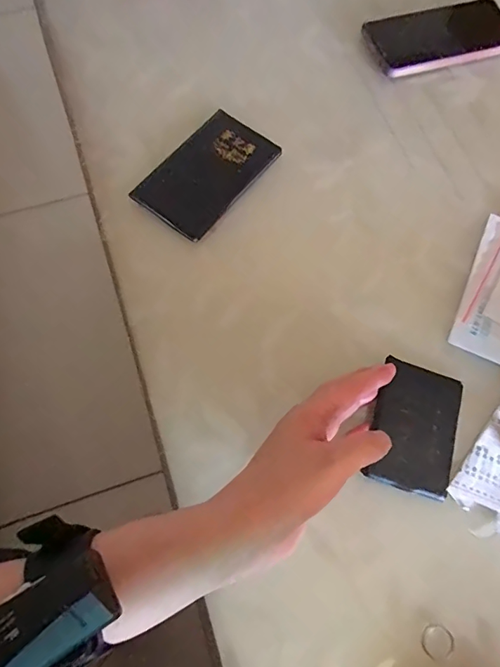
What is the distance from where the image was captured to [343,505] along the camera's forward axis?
34.1cm

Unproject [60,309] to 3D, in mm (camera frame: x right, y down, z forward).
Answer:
(-472, -58, 1143)

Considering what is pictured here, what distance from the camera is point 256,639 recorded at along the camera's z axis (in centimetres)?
31.0

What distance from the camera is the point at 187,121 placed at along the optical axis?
44.0 centimetres

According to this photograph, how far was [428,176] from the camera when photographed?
44.0 centimetres

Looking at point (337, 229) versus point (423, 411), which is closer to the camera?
point (423, 411)

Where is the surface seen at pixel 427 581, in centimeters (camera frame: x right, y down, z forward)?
(12.4, 17.4, 32.2)

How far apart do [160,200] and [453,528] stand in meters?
0.356

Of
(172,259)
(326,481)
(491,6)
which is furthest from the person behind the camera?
(491,6)

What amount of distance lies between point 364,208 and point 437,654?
13.70 inches

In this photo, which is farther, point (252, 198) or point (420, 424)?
point (252, 198)

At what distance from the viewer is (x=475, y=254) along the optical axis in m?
0.414

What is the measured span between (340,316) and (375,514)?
155 mm

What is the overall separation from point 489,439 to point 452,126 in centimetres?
30.6

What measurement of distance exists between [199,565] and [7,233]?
0.951 meters

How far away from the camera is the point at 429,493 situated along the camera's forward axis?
0.342 m

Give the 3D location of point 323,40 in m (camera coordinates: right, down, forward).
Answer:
(0.079, -0.316, 0.495)

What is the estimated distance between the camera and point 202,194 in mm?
414

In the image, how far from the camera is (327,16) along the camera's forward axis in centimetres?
51.0

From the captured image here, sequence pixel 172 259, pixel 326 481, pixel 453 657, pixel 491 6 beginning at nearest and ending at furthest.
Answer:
1. pixel 326 481
2. pixel 453 657
3. pixel 172 259
4. pixel 491 6

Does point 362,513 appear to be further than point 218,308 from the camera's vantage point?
No

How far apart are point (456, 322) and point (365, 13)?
1.242 feet

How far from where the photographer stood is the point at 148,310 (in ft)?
1.235
